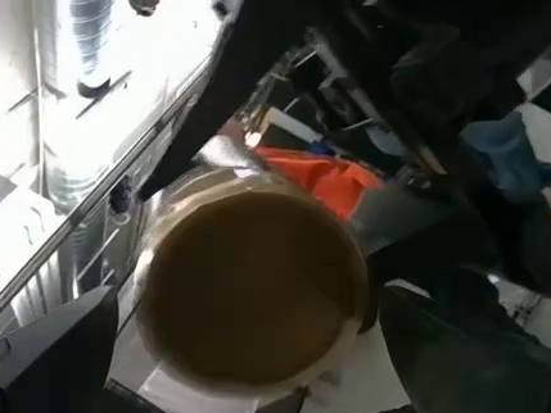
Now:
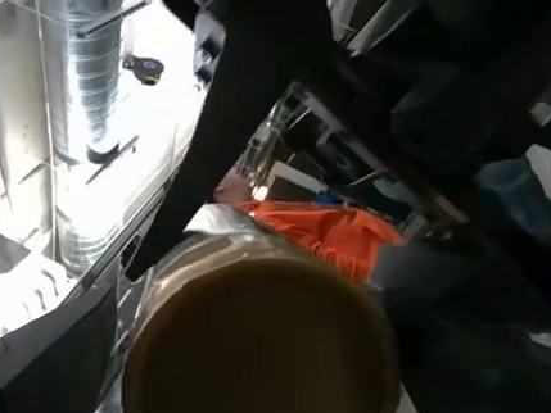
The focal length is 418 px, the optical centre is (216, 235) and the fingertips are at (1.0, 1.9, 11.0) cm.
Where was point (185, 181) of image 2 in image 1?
[200, 110]
